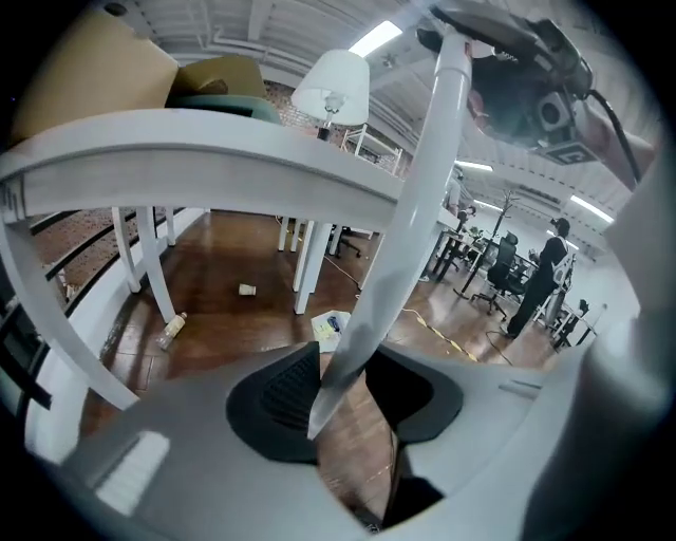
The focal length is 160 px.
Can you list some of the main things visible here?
White table, lamp, cardboard box, bottle, cup, office chair, person
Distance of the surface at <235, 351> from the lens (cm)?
60.6
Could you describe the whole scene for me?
This is a wide, fisheye view of an indoor workspace with a shiny brown wood floor, brick walls and a white ceiling with bright strip lights. A white table stands in front with a lamp and a cardboard box on top, and a few items are scattered on the floor nearby. Farther back, a person in dark clothes stands near desks and an office chair.
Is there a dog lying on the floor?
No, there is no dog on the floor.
